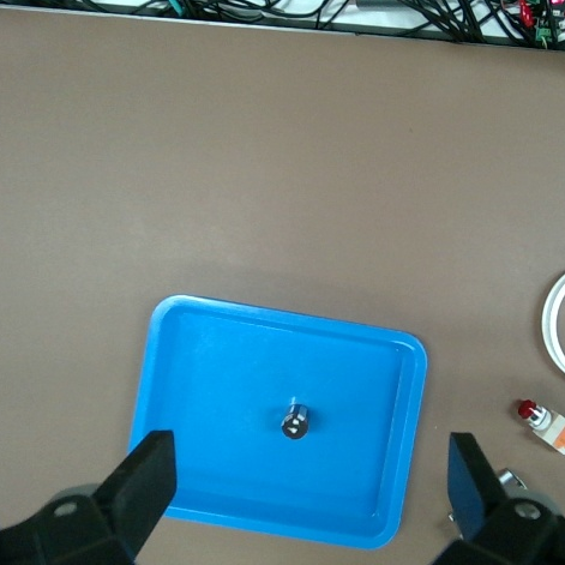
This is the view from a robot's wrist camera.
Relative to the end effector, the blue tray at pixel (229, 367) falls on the left.
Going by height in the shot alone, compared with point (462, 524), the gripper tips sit higher.
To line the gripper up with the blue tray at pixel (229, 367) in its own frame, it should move 0.13 meters to the left and 0.08 meters down.
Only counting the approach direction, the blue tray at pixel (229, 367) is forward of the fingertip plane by 0.41 meters.
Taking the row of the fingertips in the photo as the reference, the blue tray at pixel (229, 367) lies above it.
